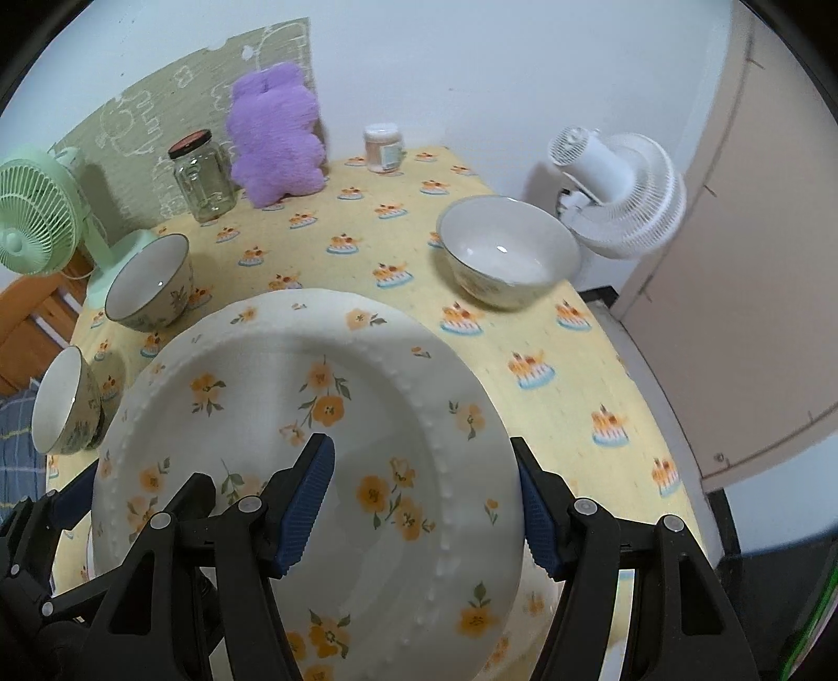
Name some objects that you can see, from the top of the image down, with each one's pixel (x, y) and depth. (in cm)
1. purple plush toy: [272, 117], 30.6 cm
2. small white jar: [384, 142], 39.2 cm
3. glass jar: [201, 171], 32.0 cm
4. white fan: [628, 201], 44.5 cm
5. white floral bowl: [505, 252], 30.0 cm

